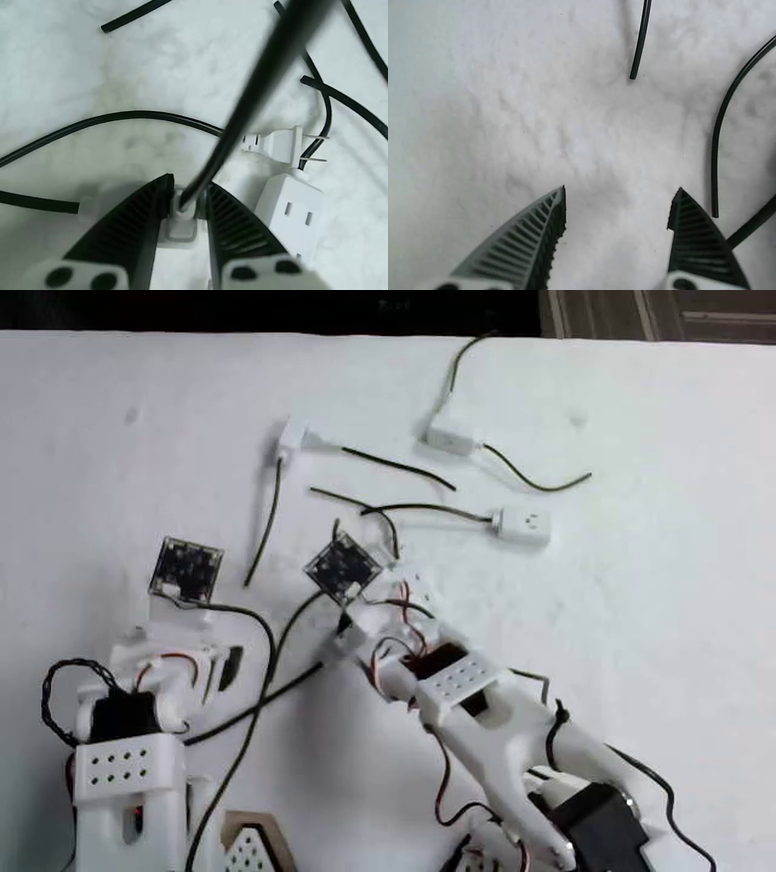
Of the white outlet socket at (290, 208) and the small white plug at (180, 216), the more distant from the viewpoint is the white outlet socket.
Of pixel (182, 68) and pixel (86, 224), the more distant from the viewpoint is pixel (182, 68).
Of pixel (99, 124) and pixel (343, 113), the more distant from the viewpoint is pixel (343, 113).
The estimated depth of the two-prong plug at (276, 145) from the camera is 0.158 m.
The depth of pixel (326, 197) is 0.164 m.
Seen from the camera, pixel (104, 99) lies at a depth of 0.154 m.
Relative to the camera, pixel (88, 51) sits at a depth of 0.159 m.
